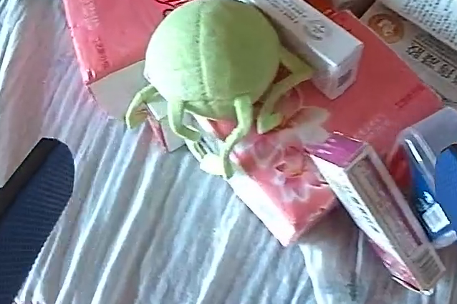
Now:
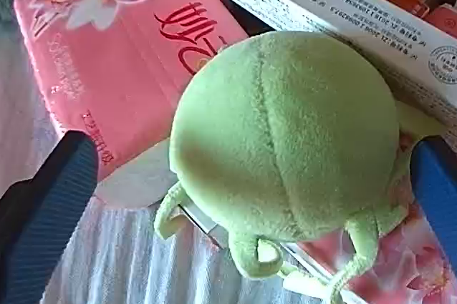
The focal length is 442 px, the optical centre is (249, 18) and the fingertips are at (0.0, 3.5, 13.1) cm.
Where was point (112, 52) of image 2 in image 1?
[120, 6]
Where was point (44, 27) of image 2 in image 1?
out of view
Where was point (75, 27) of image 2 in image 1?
out of view
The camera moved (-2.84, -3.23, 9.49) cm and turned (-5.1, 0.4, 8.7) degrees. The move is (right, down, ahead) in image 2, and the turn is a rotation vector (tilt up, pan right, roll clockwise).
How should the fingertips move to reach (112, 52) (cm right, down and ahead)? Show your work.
In image 1: (120, 6)
Lens distortion: small
Corrected for the turn = (120, 6) rotated by (5.1, -0.4, -8.7) degrees = (113, -13)
Parallax in y = -13 - 52 = -65 px
Pixels from centre = -13 - 18 = -31 px
Depth = (focal length * move down - pixels from centre * move ahead) / parallax = (442 * (-3.23) - (-31) * 9.49) / (-65) = (-1427.66 - (-294.19)) / (-65) = -1133.47 / (-65) = 17.4 cm
Right of the camera: about -5.6 cm
Down from the camera: about 1.4 cm
From the fingertips = (right, down, depth) - fingertips = (-5.6, 1.4, 17.4) - (0.0, 3.5, 13.1) = (-5.6, -2.1, 4.3) cm
Between the fingers? no
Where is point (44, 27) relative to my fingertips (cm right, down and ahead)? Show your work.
In image 1: out of view, so can't triangulate
Depth by eye: about 18.2 cm
Right of the camera: about -9.1 cm
Down from the camera: about 0.4 cm
From the fingertips = (right, down, depth) - fingertips = (-9.1, 0.4, 18.2) - (0.0, 3.5, 13.1) = (-9.1, -3.1, 5.1) cm
Between the fingers? no
